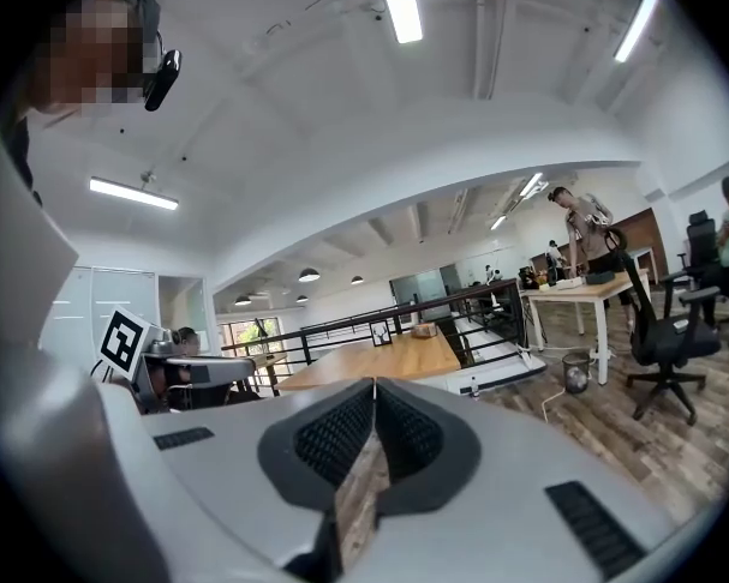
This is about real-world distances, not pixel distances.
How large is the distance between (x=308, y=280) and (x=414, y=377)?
13.771 ft

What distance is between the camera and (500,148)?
150.4 cm

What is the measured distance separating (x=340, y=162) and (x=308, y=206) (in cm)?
78.5

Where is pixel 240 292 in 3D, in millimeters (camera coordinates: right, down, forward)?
(-4790, 36, 6321)

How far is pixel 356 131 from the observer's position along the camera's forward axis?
2148mm

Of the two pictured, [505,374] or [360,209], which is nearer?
[505,374]

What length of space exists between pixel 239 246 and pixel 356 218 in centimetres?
231.4

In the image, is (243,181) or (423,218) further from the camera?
(423,218)

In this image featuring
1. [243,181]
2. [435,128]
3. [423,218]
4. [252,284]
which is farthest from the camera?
[252,284]

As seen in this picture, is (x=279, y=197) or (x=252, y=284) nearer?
(x=279, y=197)

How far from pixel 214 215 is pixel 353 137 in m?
3.228

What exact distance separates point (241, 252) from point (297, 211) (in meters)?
1.363

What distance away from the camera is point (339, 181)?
7.308 ft

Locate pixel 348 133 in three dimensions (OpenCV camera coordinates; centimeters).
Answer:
(-25.1, -233.8, 218.3)

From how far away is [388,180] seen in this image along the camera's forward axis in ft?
6.513

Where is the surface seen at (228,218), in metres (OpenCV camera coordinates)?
(-2.791, -1.473, 3.106)

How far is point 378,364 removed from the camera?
3.314ft

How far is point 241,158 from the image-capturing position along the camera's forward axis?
2.255 metres

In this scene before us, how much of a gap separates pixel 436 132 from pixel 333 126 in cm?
160.1

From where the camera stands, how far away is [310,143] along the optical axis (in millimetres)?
2381

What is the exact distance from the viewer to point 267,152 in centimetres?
234.3

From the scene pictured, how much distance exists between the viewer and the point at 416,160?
6.147 feet

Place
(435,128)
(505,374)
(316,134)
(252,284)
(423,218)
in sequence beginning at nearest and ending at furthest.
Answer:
(505,374) < (435,128) < (316,134) < (423,218) < (252,284)
